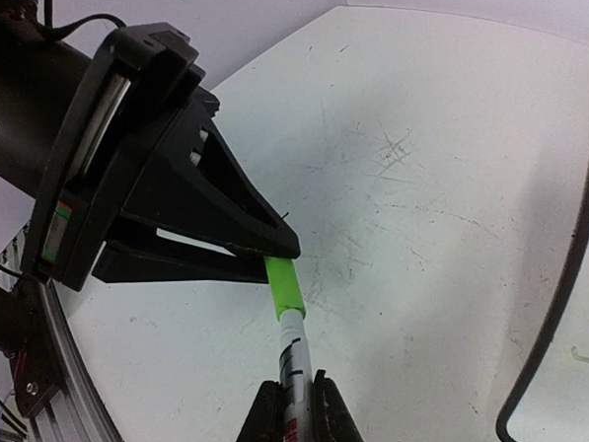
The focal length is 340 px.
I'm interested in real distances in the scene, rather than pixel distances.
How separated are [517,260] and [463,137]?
5.36 inches

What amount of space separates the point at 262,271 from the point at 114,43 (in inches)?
4.13

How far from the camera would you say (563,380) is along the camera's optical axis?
0.101 metres

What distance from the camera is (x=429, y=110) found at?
323 mm

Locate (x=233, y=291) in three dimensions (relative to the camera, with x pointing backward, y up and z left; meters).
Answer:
(-0.261, -0.055, 0.048)

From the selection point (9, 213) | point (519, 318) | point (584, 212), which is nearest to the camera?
point (584, 212)

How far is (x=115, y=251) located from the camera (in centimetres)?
10.5

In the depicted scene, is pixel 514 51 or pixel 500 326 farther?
pixel 514 51

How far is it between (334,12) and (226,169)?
2.030 ft

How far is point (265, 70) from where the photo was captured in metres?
0.497

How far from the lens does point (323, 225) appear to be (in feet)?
0.899

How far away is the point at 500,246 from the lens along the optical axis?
213 millimetres

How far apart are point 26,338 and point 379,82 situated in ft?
1.620

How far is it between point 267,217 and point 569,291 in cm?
12.3

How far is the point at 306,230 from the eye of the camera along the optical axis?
10.90 inches

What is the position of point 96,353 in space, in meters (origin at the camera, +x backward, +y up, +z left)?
(-0.262, -0.122, 0.184)

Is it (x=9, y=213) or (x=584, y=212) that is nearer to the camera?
(x=584, y=212)

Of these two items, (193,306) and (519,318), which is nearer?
(519,318)

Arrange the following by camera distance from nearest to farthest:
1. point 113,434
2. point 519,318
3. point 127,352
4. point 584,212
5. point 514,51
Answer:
point 584,212
point 519,318
point 113,434
point 127,352
point 514,51

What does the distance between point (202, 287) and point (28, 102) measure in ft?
0.704

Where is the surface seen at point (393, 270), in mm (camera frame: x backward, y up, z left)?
(-230, -35, -69)

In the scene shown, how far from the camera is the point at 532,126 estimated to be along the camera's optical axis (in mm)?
268

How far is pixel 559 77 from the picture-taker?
298 millimetres
